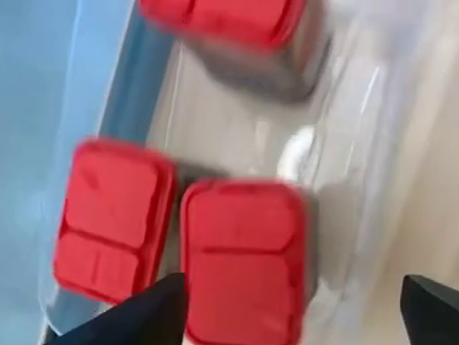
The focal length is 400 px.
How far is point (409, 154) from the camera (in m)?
0.202
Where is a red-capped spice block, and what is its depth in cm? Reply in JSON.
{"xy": [122, 181], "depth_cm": 14.7}
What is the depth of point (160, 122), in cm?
23.3
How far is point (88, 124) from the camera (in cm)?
24.4
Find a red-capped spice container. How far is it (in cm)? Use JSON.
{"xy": [258, 38], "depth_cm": 13.4}
